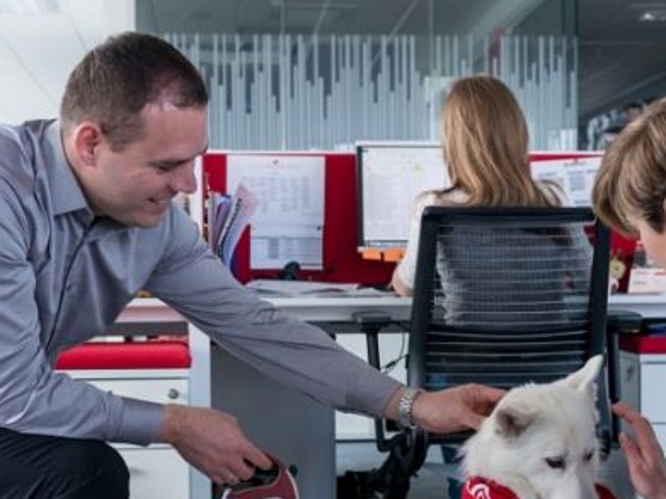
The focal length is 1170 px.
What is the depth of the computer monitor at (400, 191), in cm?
381.6
